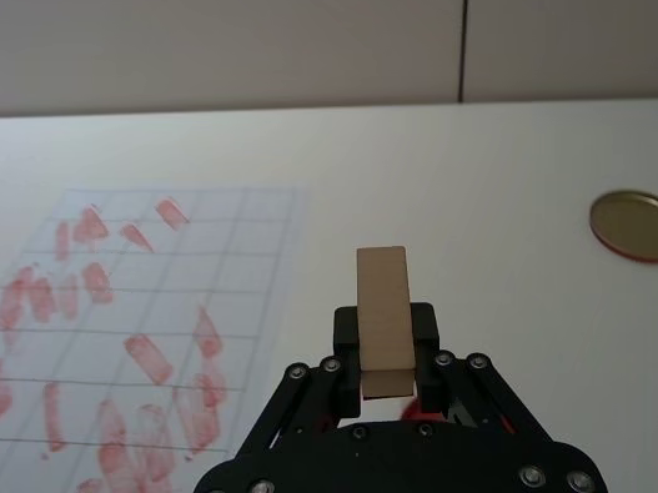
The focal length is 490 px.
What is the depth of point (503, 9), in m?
0.403
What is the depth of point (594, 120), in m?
0.430
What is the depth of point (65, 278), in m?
0.344
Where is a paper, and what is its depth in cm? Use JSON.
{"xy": [241, 250], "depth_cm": 35.3}
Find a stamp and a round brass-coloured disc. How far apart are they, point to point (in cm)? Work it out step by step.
Stamp: pixel (382, 306), depth ≈ 15.9 cm
Round brass-coloured disc: pixel (639, 226), depth ≈ 34.4 cm
Gap across the image ≈ 18.6 cm
Depth gap = 34.4 - 15.9 = 18.5 cm
Total distance = sqrt(gap across the image^2 + depth gap^2) = sqrt(18.6^2 + 18.5^2) = 26.2 cm
